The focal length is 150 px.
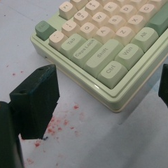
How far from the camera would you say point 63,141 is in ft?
0.466

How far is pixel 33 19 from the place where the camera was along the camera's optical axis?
27.3cm

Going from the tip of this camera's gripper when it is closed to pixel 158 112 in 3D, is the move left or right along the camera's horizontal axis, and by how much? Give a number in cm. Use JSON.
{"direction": "right", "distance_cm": 4.7}

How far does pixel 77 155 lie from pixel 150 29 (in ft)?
0.429

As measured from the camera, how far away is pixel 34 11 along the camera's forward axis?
0.285 metres

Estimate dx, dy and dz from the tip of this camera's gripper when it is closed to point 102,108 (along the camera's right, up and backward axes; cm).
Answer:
(0.1, -2.8, -3.9)

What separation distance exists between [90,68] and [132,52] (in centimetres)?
4.0

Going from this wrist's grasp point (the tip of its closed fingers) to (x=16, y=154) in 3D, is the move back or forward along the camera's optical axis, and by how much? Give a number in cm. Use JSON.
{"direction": "back", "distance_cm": 5.2}

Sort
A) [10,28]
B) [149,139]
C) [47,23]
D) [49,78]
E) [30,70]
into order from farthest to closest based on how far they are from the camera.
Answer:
[10,28] > [30,70] > [47,23] > [149,139] > [49,78]

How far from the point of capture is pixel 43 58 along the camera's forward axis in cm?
21.2

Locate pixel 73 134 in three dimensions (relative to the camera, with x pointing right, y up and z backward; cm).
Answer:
(-0.9, -4.6, -14.2)

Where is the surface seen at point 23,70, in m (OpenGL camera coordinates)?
(-0.080, 0.018, -0.213)

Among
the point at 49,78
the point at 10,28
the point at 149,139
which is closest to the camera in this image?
the point at 49,78

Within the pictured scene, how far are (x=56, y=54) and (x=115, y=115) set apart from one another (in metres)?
0.087

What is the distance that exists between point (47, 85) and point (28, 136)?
0.096 ft

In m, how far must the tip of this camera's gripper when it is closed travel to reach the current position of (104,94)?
0.025

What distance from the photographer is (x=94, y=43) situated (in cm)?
14.9

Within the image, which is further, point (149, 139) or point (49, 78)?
point (149, 139)

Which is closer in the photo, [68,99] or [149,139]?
[149,139]

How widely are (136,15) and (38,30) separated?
108 mm

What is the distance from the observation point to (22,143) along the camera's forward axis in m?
0.156

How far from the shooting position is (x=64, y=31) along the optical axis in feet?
0.556

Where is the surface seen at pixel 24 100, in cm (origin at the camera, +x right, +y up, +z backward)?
(-2.8, -0.8, -7.5)

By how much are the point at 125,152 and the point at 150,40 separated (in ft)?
0.330

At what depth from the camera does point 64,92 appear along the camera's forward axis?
17.0 centimetres

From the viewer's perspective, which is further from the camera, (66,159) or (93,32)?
(93,32)

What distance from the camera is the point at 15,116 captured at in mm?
77
